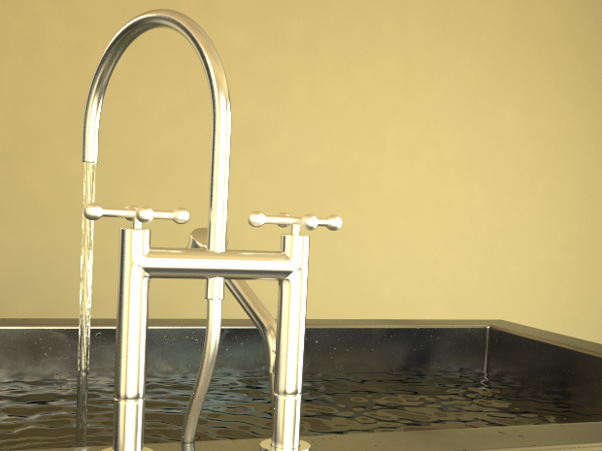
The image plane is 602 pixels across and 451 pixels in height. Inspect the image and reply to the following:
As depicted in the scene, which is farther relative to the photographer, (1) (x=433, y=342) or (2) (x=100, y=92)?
(1) (x=433, y=342)

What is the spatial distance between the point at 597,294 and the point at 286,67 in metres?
2.30

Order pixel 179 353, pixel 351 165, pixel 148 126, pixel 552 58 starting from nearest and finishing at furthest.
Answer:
pixel 179 353 < pixel 148 126 < pixel 351 165 < pixel 552 58

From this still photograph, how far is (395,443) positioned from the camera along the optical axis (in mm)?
934

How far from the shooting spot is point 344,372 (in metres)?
1.92

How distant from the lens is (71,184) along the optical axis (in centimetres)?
403

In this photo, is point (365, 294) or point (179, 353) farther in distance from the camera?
point (365, 294)

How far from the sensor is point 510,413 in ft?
5.24

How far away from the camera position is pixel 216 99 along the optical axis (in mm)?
854

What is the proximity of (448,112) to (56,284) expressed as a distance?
87.7 inches

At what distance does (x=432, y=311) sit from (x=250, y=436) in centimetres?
343

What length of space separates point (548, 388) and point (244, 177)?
2.69 m

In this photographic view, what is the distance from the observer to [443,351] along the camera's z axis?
201 cm

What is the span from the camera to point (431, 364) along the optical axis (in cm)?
200

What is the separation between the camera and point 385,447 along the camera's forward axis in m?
0.92

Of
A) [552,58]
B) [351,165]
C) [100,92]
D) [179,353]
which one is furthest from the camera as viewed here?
[552,58]

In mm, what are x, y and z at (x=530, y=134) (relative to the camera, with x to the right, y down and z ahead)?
(1295, -513, 4859)

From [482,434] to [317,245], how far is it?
3.46 meters

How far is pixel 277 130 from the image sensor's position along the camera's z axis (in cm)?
436

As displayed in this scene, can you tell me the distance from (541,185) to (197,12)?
7.03ft

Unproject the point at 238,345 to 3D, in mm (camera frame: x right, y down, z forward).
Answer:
(-134, 258, 1836)

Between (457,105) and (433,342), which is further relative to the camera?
(457,105)

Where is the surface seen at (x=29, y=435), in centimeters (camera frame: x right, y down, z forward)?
(-42, 33, 132)
